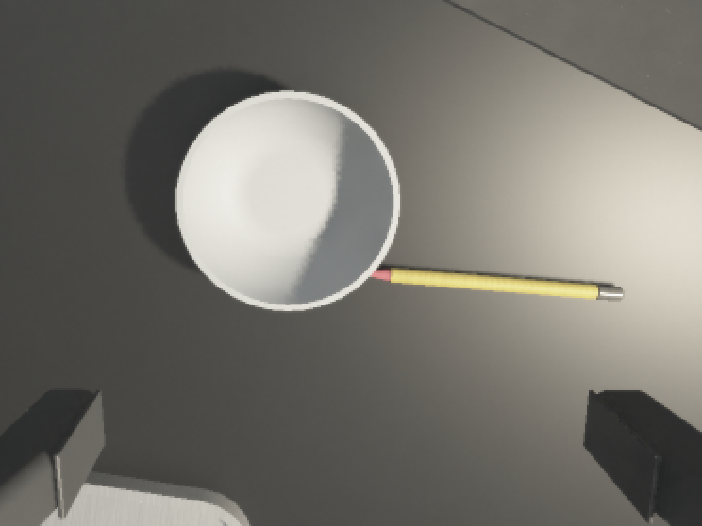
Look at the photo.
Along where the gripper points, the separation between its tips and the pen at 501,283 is 203 mm.
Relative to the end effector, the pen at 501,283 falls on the right.
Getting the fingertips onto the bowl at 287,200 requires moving 11 mm to the left, 2 mm up and 206 mm forward.
